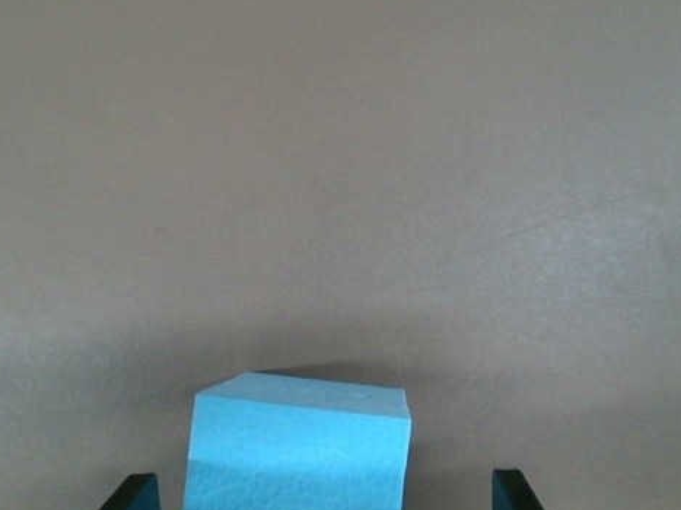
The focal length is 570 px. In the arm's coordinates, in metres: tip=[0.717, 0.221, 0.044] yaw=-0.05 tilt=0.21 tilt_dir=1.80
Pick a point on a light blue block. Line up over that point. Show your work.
Light blue block: pixel (296, 459)
Spot straight below the gripper: (326, 481)
Gap right in the image ≈ -0.006 m
Gap up in the image ≈ 0.010 m
Image right, in the arm's axes = (cos(yaw), sin(yaw)) = (cos(-0.05), sin(-0.05)) = (0.999, -0.050)
Image up, in the arm's axes = (-sin(yaw), cos(yaw)) = (0.050, 0.999)
Move = gap right × image right + gap up × image up = -0.006 × (0.999, -0.050) + 0.010 × (0.050, 0.999) = (-0.005, 0.010) m
Target = tip + move = (0.717, 0.221) + (-0.005, 0.010) = (0.712, 0.231) m
Length of the move = √((-0.005)² + 0.010²) = 0.011 m
Lined up already (within 0.02 m)? 0.011 < 0.02, so yes
